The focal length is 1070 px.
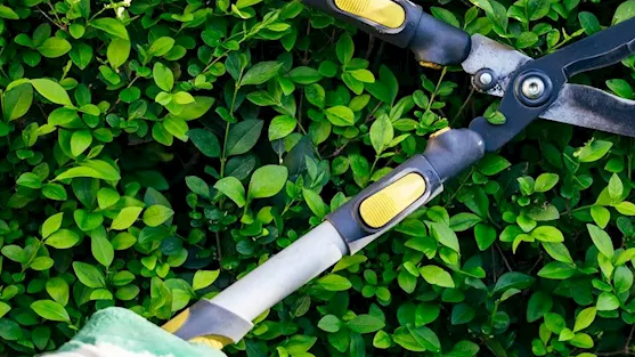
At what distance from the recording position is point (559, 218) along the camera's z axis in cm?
228

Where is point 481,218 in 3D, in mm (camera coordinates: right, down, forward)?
(351, 86, 2278)

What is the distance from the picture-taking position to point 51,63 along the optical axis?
8.02 ft

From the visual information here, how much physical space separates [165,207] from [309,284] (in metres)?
0.35

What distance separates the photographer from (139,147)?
247 cm

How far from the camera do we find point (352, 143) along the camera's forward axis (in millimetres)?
2354

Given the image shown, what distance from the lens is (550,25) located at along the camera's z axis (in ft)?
7.33

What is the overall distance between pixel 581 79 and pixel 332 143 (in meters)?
0.56

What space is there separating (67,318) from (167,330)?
1.32ft

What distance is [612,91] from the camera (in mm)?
2231

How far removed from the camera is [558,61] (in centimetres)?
215

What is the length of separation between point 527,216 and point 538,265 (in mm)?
176

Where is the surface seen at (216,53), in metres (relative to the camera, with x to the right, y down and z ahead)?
(-0.21, -0.27, 2.31)

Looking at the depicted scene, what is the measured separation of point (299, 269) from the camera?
209 cm

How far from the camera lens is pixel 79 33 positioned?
7.61 ft

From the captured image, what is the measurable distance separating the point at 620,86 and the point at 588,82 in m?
0.10

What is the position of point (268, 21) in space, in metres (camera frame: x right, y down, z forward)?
(-0.10, -0.33, 2.26)

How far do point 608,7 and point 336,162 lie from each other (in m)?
0.69
